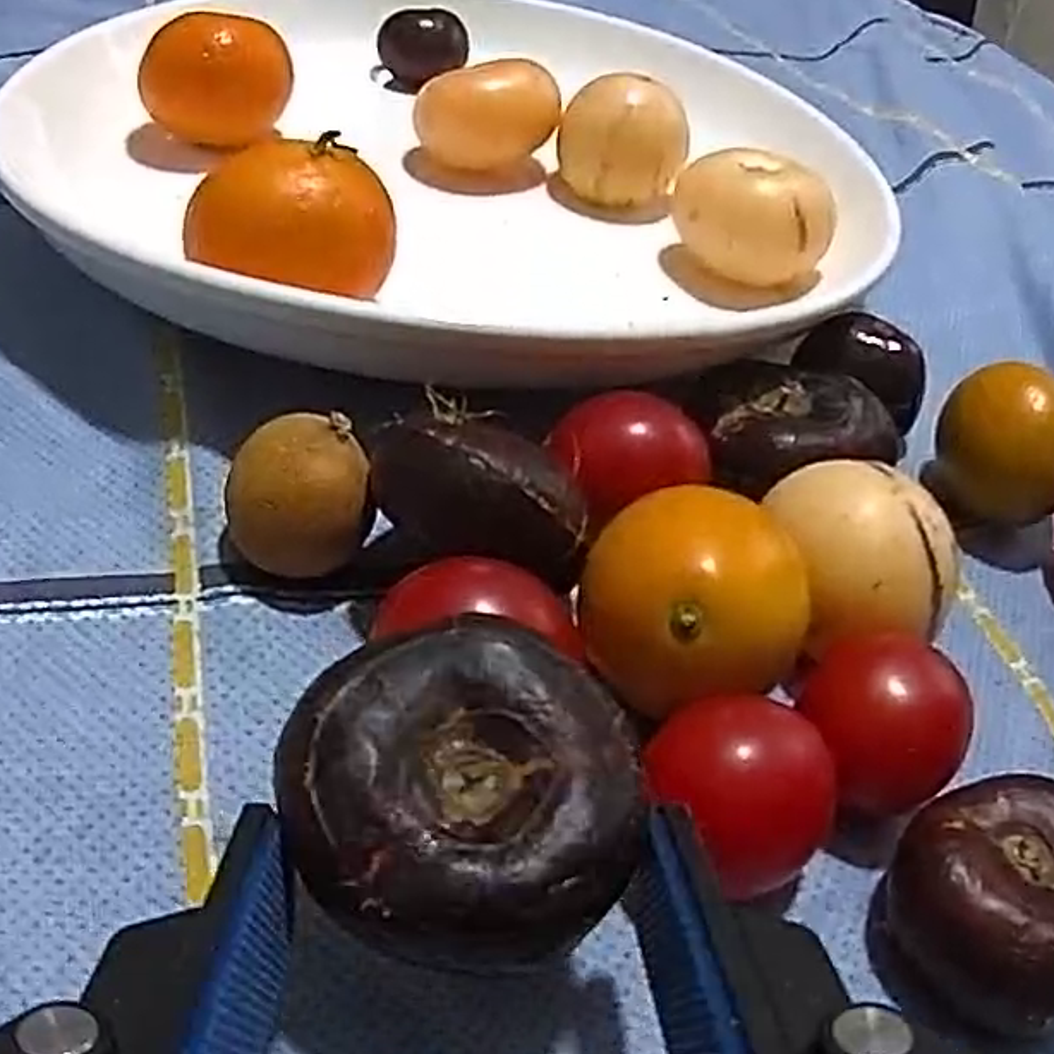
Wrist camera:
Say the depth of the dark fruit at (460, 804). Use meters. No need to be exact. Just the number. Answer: 0.11
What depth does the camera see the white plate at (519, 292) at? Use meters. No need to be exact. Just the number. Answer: 0.26
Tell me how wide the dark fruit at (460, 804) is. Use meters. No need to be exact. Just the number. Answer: 0.04
